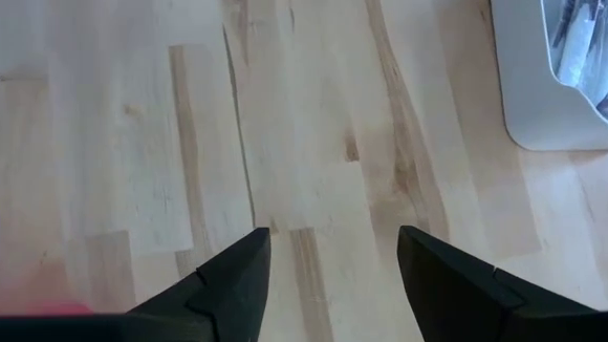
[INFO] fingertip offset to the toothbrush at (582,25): 175 mm right; 77 mm up; 158 mm forward
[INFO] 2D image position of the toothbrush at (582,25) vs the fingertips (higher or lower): higher
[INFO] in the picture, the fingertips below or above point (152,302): above
